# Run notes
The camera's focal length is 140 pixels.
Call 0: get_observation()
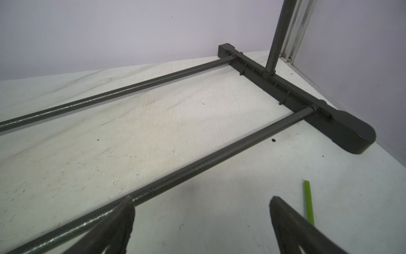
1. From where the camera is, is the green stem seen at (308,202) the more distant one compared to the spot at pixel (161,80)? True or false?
False
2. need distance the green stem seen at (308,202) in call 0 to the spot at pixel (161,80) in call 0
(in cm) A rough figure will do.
Around 27 cm
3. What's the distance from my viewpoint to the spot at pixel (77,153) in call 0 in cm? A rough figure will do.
Around 19 cm
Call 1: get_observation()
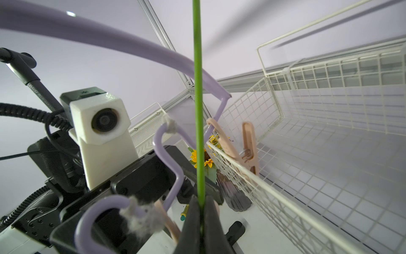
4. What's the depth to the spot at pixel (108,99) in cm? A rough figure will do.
Around 11 cm
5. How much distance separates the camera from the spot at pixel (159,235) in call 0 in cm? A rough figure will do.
Around 13 cm
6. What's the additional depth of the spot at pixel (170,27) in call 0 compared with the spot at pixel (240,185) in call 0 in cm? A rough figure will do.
Around 18 cm
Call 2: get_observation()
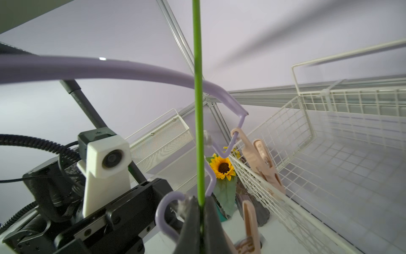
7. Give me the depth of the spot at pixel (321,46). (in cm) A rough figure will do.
Around 19 cm
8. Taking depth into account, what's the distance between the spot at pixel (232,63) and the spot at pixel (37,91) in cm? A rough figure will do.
Around 70 cm
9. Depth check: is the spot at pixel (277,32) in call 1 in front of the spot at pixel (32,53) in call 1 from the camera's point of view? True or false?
True
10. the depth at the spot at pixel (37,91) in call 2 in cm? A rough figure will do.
Around 52 cm
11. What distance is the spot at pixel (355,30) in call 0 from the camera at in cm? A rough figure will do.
Around 24 cm
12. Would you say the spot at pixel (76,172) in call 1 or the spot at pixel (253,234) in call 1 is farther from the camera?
The spot at pixel (253,234) in call 1
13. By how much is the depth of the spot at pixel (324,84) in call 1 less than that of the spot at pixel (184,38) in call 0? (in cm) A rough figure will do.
18 cm
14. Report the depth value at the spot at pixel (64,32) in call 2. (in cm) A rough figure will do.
Around 52 cm
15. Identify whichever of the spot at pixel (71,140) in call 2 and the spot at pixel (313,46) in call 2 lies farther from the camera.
The spot at pixel (71,140) in call 2
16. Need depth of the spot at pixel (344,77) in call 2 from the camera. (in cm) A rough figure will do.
Around 19 cm
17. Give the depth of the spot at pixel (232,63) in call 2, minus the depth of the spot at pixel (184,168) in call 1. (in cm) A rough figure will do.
25 cm
